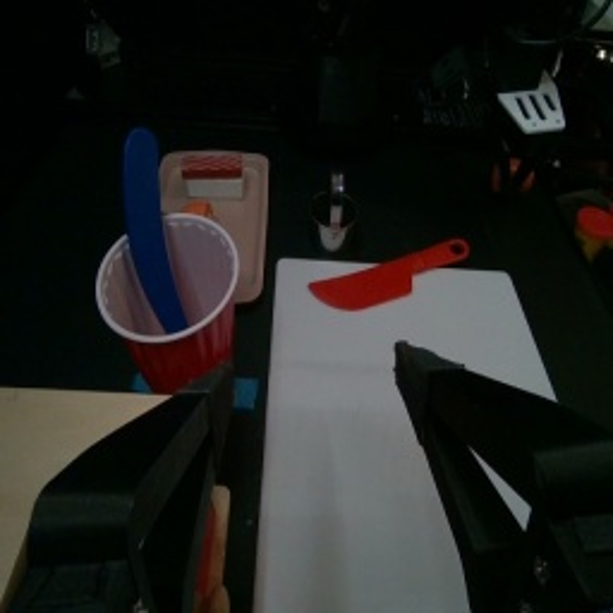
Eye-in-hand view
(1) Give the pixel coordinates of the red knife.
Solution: (x=384, y=274)
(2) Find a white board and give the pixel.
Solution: (x=398, y=432)
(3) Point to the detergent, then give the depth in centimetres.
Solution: I'd need a view that shows the detergent, and this one doesn't.
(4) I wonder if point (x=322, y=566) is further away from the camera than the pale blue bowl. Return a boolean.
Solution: I can't spot any pale blue bowl.
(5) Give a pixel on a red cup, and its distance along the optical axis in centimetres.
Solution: (x=197, y=353), 23 centimeters
